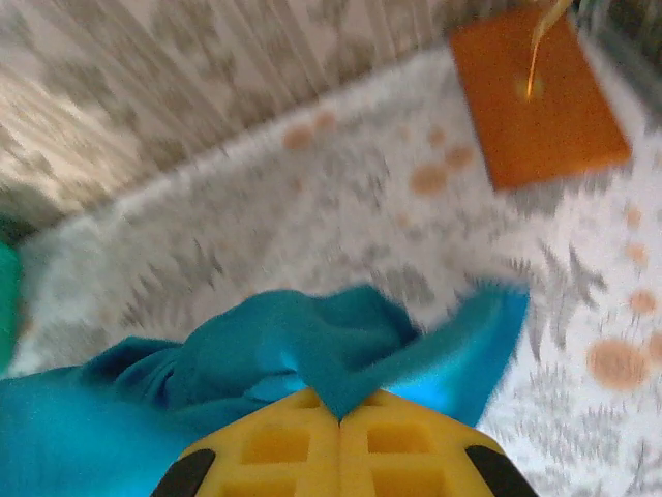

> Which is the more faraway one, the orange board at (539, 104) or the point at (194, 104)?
The point at (194, 104) is the farther one.
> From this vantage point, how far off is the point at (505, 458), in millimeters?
Looks like 60 mm.
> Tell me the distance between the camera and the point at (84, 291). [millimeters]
545 mm.
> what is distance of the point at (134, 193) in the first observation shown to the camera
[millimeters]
The camera is 579 mm from the point at (134, 193) in the first observation shown.
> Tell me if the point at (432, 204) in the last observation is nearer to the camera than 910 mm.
yes
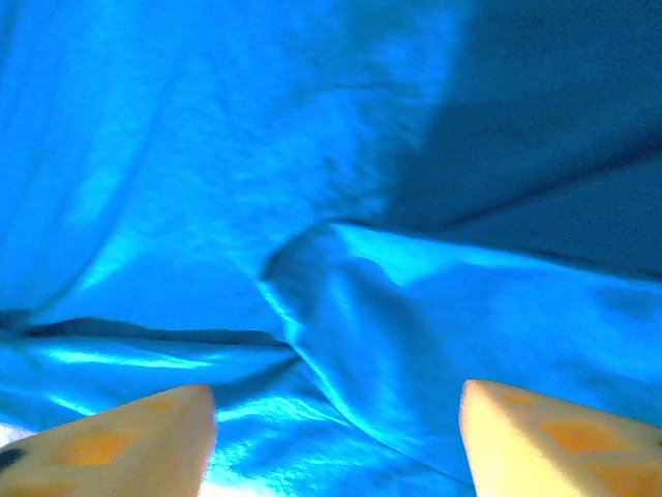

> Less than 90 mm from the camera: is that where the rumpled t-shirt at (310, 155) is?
no
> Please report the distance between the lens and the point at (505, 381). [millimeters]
About 143 mm.
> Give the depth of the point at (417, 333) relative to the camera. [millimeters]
Roughly 150 mm.
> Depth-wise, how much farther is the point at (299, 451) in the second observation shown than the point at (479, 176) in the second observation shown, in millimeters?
58 mm more distance.
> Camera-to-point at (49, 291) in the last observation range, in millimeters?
The depth is 250 mm.
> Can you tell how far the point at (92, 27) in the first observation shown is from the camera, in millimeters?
Roughly 390 mm from the viewpoint.
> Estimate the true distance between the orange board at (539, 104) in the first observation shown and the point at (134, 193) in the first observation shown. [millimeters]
roughly 529 mm
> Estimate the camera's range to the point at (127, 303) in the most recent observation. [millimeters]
Somewhere near 220 mm.
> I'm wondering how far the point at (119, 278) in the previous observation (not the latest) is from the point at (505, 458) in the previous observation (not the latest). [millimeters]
Around 566 mm, point to point.
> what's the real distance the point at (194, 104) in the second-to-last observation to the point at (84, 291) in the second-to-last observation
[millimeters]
About 295 mm.
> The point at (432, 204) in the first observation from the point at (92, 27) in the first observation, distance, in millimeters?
Looks like 381 mm.
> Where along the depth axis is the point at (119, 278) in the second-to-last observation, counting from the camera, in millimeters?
The camera is 533 mm from the point at (119, 278) in the second-to-last observation.
